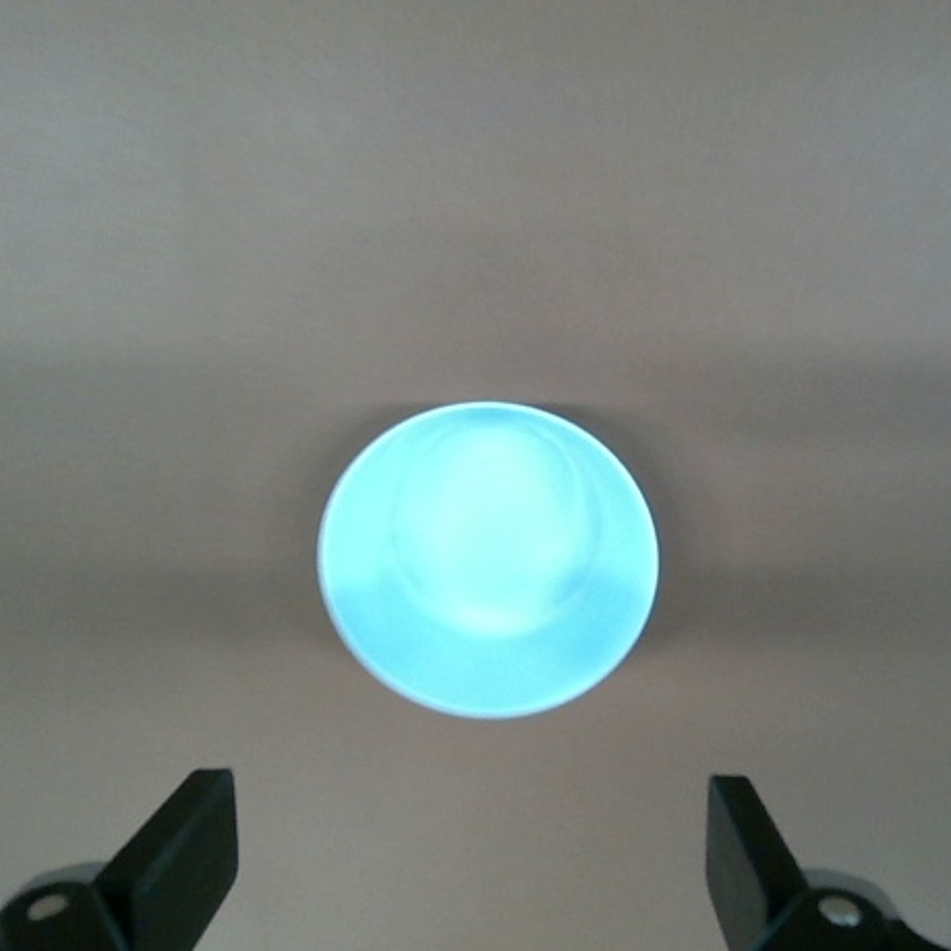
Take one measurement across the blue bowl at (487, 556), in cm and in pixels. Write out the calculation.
True size ~ 12.1 cm
Opposite edges: (318, 560), (659, 560)
Apparent size = 659 - 318 = 341 px
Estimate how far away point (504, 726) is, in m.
0.347
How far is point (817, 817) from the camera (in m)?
0.354
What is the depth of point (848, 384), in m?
0.305
